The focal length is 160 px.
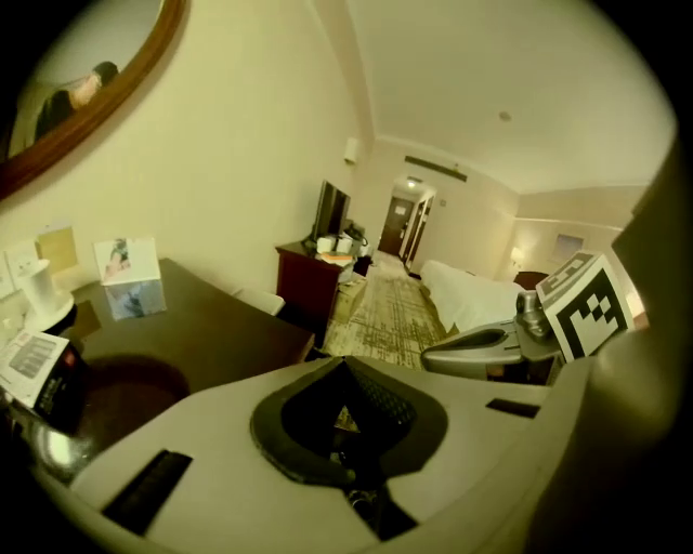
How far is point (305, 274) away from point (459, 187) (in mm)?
4008

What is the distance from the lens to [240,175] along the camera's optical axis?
22.73 inches

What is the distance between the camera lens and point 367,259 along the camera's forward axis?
2472mm

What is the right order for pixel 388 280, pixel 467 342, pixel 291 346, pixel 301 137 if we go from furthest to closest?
pixel 388 280
pixel 301 137
pixel 291 346
pixel 467 342

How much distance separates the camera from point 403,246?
4.676m

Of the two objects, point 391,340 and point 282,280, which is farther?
point 391,340

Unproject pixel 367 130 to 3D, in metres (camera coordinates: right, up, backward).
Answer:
(0.420, 2.435, -2.268)

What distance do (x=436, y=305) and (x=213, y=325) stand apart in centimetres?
222.4

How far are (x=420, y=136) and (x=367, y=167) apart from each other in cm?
129.1

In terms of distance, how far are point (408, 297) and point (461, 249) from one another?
2047mm

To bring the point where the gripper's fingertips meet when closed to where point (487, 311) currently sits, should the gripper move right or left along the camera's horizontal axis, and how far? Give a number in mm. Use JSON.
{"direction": "right", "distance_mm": 1253}

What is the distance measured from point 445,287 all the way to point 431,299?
1.115 feet

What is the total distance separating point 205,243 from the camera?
0.524 m

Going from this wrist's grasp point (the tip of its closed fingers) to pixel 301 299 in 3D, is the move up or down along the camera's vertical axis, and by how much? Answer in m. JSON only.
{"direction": "down", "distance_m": 0.130}

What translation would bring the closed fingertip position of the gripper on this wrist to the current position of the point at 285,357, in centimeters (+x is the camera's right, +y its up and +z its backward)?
(-10.3, -8.7, -13.3)

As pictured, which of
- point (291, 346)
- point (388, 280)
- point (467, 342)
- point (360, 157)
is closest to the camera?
point (467, 342)

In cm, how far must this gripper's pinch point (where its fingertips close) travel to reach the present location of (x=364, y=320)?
163.5

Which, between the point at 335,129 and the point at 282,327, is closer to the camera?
the point at 282,327

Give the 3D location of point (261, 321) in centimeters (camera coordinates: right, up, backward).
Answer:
(-16.3, -9.9, -30.0)

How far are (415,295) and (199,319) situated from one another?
2857 millimetres

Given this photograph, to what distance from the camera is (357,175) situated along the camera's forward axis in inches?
101.33

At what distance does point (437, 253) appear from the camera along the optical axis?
345.3 centimetres

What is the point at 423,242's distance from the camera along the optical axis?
3492 millimetres

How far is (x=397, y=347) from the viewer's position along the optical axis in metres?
1.370

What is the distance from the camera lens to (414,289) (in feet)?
9.648

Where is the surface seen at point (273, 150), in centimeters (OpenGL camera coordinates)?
(-35.8, 62.8, -69.4)

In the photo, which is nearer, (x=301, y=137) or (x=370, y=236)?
(x=301, y=137)
